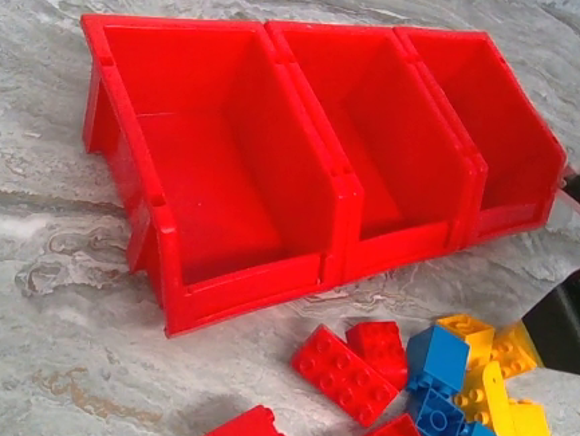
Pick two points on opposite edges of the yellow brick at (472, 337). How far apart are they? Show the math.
Real span ≈ 4.2 cm
Edges: (458, 316), (488, 360)
Apparent span = √((488 − 458)² + (360 − 316)²) = 53 px
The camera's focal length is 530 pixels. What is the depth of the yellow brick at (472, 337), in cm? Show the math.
Depth = focal length × real span ÷ apparent span = 530 × 4.2 ÷ 53 = 42.0 cm
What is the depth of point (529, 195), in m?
0.473
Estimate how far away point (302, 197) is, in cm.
34.3
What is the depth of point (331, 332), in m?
0.337
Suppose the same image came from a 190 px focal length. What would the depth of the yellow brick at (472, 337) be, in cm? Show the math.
Depth = focal length × real span ÷ apparent span = 190 × 4.2 ÷ 53 = 15.1 cm
